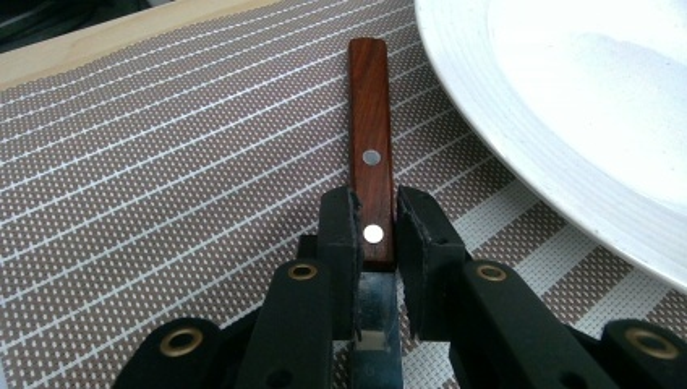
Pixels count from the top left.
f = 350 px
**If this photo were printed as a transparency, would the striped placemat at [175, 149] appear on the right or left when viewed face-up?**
Left

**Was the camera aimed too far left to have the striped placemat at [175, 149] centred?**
No

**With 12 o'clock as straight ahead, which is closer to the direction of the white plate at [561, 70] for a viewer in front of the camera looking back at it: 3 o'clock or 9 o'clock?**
9 o'clock

